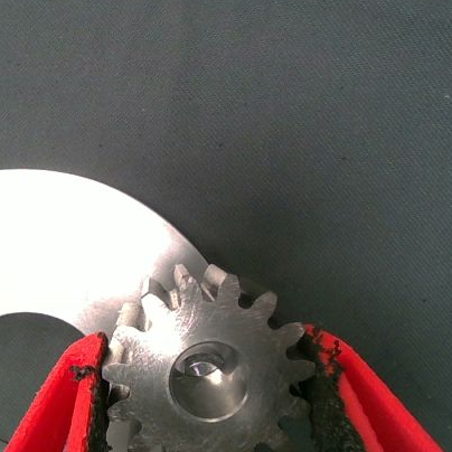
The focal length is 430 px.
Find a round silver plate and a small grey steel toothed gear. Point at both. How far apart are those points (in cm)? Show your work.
Round silver plate: at (58, 245), depth: about 13.0 cm
Small grey steel toothed gear: at (198, 368), depth: about 9.3 cm
Gap in the image plane: about 4.7 cm
Depth gap = 13.0 - 9.3 = 3.7 cm
Total distance = sqrt(gap in the image plane^2 + depth gap^2) = sqrt(4.7^2 + 3.7^2) = 6.0 cm
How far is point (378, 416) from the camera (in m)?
0.069
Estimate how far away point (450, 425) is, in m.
0.147
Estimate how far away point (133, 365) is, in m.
0.080
